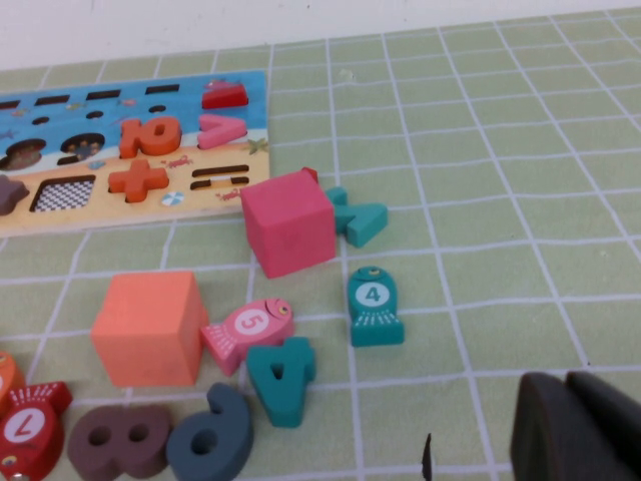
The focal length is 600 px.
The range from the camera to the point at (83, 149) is 42.4 cm.
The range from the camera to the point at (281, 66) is 49.1 cm.
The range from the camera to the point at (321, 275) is 31.2 cm.
